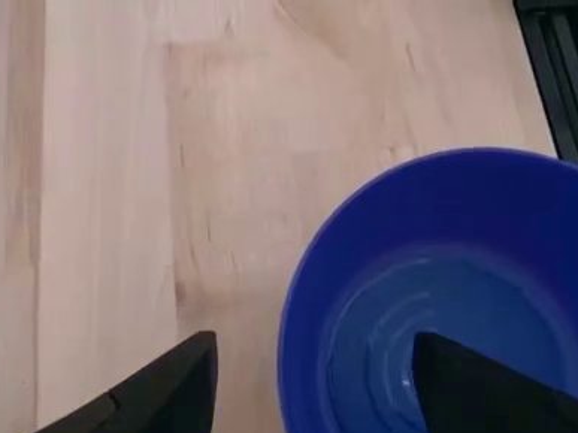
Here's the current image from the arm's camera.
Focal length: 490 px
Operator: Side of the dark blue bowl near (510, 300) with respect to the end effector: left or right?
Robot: Right.
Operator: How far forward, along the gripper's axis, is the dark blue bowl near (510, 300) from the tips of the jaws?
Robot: 0.051 metres.
